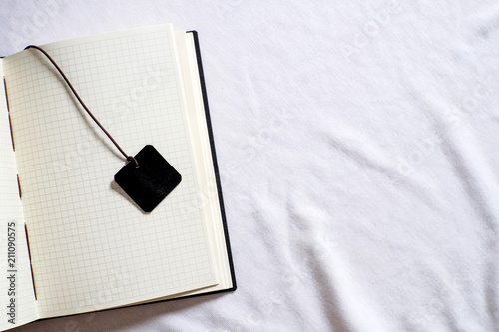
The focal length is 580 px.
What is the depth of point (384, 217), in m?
0.46
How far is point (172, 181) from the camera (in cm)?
42.6
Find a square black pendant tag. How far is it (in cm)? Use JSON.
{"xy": [148, 178], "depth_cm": 42.5}
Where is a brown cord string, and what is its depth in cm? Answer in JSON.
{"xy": [83, 104], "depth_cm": 42.3}
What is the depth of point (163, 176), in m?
0.42
